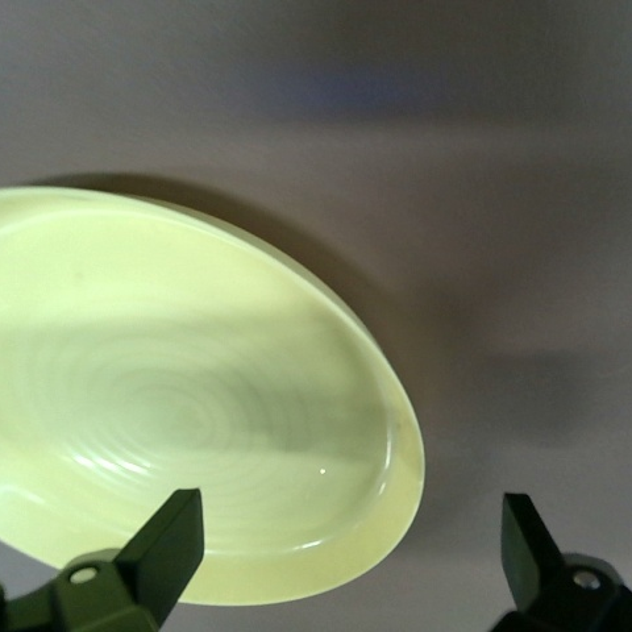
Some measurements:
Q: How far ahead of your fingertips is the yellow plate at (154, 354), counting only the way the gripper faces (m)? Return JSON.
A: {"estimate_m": 0.010}
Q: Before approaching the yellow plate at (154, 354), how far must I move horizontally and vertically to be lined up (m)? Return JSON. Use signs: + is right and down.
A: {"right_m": -0.067, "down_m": -0.047}
